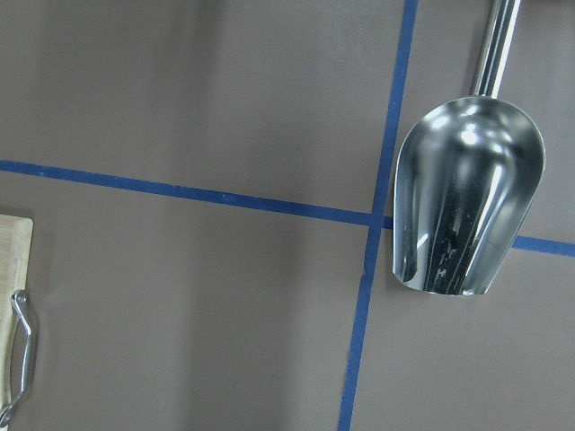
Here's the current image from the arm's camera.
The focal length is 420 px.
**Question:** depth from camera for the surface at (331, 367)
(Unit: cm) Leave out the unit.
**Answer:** 33.7

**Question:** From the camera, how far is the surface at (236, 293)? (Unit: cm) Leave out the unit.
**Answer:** 34.5

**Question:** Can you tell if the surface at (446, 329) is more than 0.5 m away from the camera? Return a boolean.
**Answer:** False

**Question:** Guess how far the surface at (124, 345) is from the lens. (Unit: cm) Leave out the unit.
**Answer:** 35.5

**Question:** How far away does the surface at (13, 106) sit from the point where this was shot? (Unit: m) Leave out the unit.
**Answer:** 0.363

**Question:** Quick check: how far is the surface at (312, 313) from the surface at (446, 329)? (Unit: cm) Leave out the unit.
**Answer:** 10.6

